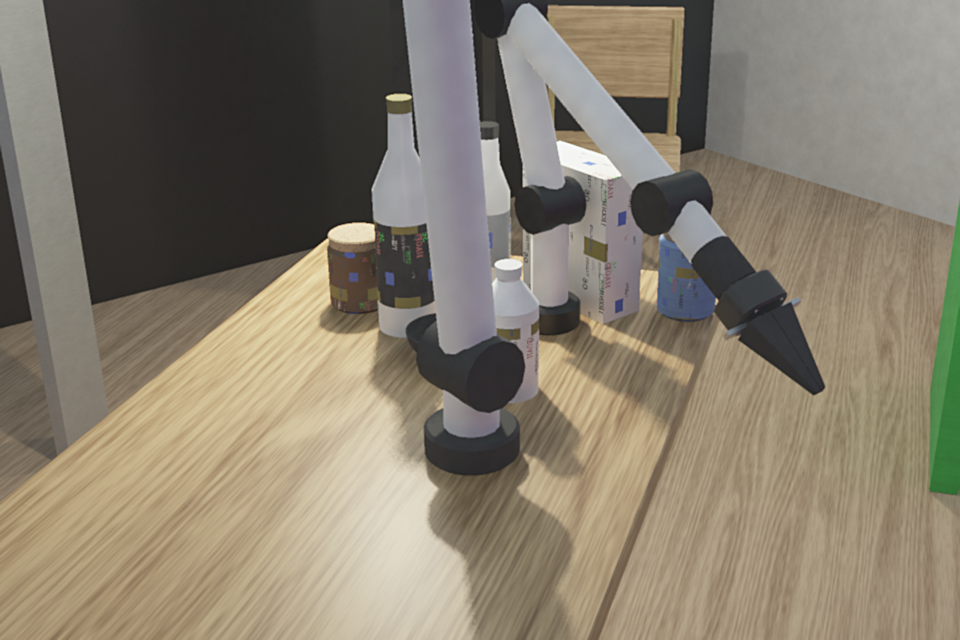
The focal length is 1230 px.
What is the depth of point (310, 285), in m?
1.727
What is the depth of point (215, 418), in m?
1.382
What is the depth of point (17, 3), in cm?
258.9
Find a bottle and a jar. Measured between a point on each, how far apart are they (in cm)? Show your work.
Bottle: at (401, 227), depth ≈ 150.5 cm
Jar: at (352, 268), depth ≈ 160.2 cm
Difference in the image plane ≈ 8.4 cm
Depth difference = 160.2 - 150.5 = 9.7 cm
Distance = sqrt(difference in the image plane^2 + depth difference^2) = sqrt(8.4^2 + 9.7^2) = 12.8 cm
